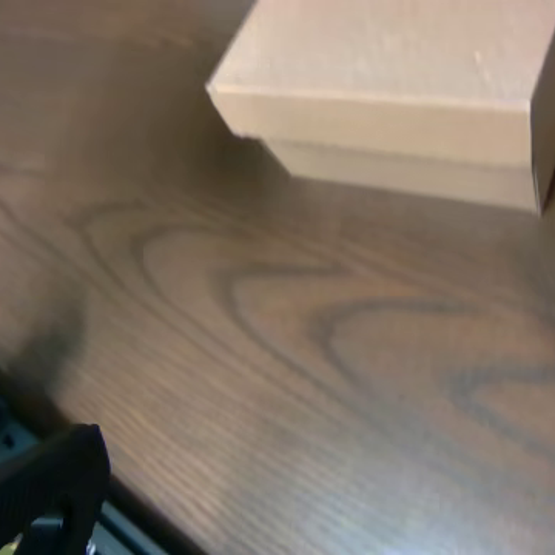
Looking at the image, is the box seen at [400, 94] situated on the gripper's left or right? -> right
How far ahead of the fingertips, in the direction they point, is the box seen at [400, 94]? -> roughly 19 centimetres
